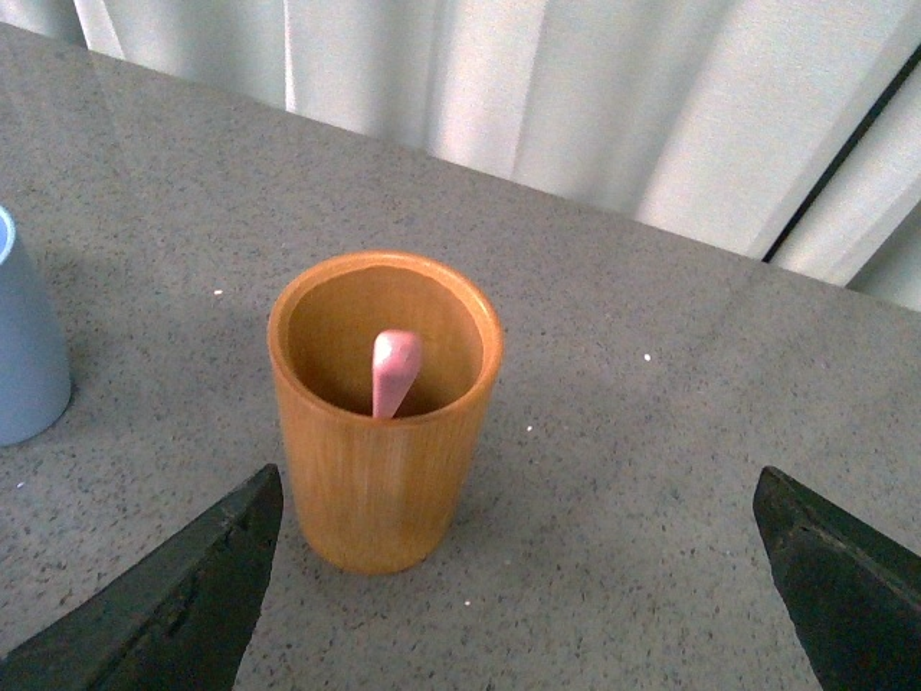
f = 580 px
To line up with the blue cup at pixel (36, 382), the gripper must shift left.
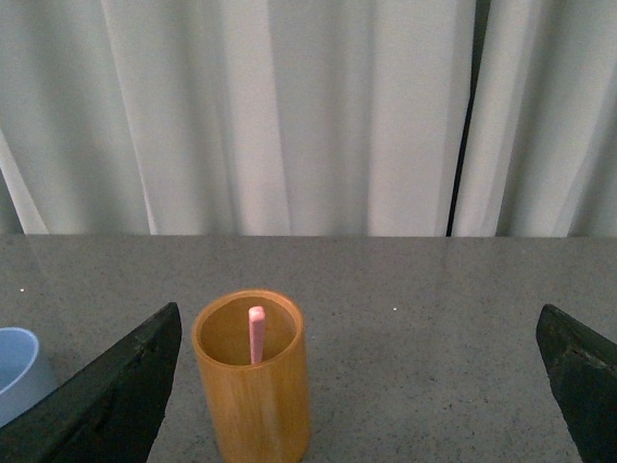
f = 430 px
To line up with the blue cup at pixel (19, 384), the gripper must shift left.
